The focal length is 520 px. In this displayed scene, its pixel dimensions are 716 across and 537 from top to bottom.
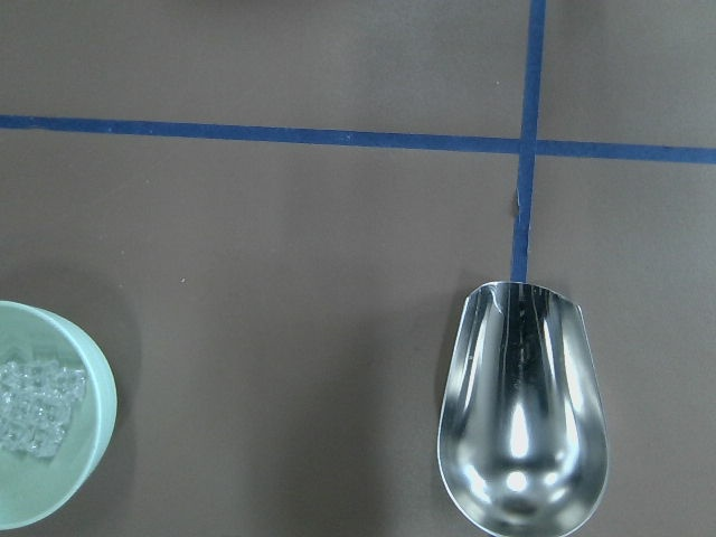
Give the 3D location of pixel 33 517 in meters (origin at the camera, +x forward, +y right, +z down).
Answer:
(0.308, -0.195, 0.150)

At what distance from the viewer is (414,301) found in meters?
0.343

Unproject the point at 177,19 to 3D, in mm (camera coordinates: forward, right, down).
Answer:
(363, -128, -174)

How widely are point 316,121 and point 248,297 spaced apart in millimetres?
128

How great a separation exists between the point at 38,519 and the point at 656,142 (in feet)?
1.464

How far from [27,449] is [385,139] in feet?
1.055

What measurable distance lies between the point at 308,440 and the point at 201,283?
128 millimetres

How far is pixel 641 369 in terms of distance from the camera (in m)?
0.329

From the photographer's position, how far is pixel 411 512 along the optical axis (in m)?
0.338

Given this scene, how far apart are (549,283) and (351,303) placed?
13.0cm

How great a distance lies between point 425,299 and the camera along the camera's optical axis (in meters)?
0.342

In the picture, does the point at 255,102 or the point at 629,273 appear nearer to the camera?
the point at 629,273

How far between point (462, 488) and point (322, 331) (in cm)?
13.0

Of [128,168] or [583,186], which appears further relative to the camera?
[128,168]

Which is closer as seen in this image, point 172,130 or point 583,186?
point 583,186

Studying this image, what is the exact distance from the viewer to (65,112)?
36.8 centimetres

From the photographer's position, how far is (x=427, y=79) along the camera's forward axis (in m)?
0.346

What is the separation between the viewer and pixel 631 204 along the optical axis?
1.091 ft

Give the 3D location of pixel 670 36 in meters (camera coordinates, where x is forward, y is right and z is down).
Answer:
(0.334, 0.202, -0.150)

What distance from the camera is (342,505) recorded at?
34.2cm

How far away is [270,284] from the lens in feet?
1.153
